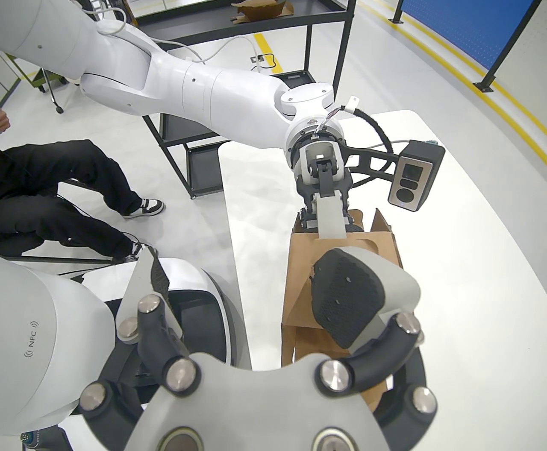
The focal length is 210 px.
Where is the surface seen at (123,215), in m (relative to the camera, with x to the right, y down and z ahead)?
(-0.722, -0.045, 1.003)

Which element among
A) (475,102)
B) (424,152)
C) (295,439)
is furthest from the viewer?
(475,102)

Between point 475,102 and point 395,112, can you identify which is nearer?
point 395,112

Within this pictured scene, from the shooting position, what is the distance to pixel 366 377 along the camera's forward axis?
2.39 inches

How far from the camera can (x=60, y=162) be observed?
698 mm

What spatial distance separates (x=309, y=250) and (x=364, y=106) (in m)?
1.517

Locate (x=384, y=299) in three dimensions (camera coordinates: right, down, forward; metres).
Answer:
(0.042, 0.028, 0.076)

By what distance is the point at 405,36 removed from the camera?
163.5 cm

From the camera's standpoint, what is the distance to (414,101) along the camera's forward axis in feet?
4.255

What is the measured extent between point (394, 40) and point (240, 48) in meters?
1.344

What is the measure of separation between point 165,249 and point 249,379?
3.358ft

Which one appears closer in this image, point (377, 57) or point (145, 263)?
point (145, 263)

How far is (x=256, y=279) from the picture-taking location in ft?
1.317

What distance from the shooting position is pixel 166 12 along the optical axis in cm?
68.5

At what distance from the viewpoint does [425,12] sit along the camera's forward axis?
1.410 metres

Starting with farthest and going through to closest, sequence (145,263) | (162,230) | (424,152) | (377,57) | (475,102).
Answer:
(377,57), (475,102), (162,230), (424,152), (145,263)

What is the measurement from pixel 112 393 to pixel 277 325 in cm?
33.4

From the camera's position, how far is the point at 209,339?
2.068 feet

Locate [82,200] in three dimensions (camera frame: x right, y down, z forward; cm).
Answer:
(-108.3, -14.5, 115.1)

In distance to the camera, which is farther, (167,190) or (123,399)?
(167,190)

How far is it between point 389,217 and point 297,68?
5.356ft

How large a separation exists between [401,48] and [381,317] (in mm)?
2331

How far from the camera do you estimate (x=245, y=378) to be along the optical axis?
0.188 feet
